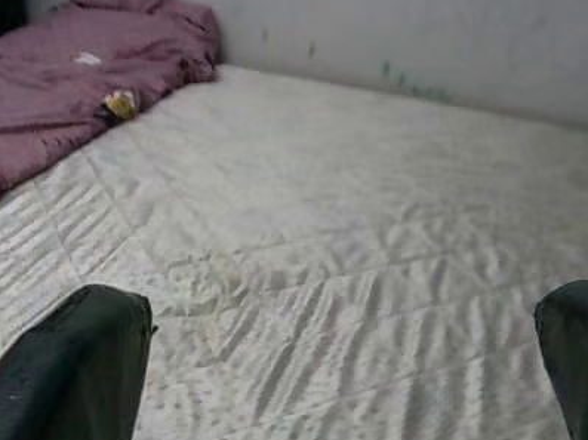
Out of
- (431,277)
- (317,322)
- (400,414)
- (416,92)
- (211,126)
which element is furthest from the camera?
(416,92)

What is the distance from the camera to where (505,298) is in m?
0.74

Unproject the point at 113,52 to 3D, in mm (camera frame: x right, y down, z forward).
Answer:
(-376, -346, 1305)

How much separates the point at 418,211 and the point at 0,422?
88.3cm

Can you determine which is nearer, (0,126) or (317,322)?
(317,322)

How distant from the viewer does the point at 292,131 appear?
3.789ft

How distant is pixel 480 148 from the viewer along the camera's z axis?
114.4 cm

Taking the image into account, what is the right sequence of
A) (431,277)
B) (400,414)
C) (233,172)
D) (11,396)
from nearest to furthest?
(11,396), (400,414), (431,277), (233,172)

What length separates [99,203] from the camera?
86.9 cm

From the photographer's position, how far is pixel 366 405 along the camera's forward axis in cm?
56.9

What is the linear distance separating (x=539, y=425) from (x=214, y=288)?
0.38 meters

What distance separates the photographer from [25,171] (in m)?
0.92

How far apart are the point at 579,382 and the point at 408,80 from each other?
1349 mm

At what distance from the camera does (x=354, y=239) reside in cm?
83.3

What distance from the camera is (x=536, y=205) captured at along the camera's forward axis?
965 millimetres

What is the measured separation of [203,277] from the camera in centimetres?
72.9

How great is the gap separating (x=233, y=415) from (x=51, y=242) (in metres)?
0.37

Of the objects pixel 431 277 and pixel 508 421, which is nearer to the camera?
pixel 508 421

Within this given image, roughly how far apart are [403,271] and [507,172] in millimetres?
403

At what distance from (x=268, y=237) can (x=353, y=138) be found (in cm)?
39.1

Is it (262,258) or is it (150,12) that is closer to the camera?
(262,258)

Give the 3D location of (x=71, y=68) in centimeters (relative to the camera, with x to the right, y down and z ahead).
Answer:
(-43.4, -29.3, 122.5)

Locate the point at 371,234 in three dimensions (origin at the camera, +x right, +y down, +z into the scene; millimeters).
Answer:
(107, 22, 844)
